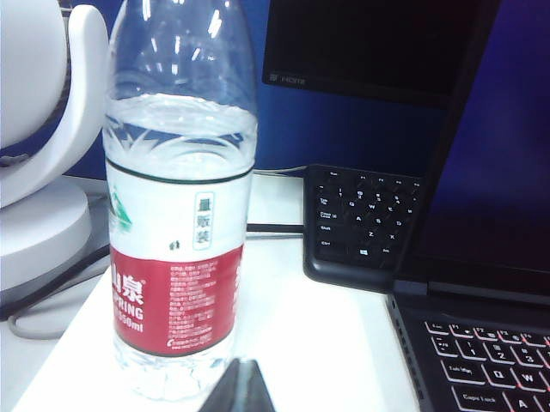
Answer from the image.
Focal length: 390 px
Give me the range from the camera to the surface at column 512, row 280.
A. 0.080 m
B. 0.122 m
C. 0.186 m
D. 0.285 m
D
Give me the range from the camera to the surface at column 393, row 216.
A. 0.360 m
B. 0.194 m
A
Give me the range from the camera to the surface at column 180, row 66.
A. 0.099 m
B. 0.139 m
B
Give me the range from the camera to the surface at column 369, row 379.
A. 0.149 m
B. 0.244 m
B
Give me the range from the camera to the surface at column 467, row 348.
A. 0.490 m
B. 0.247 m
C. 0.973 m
B
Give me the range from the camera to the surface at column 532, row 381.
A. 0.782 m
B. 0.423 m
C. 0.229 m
C
